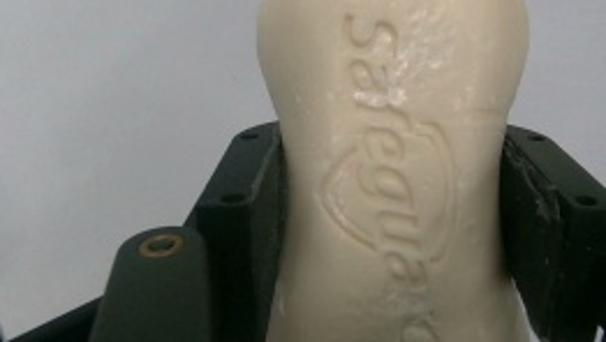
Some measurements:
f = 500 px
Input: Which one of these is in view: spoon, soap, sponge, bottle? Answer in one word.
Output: Soap
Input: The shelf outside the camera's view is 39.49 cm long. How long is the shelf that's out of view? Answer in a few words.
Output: 39.49 cm
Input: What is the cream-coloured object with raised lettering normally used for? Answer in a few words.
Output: Washing hands and body
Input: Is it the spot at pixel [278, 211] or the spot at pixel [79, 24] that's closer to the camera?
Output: The spot at pixel [278, 211].
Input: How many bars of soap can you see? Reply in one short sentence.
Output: There is one bar of soap.
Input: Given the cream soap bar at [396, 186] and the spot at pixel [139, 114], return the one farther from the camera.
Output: The spot at pixel [139, 114].
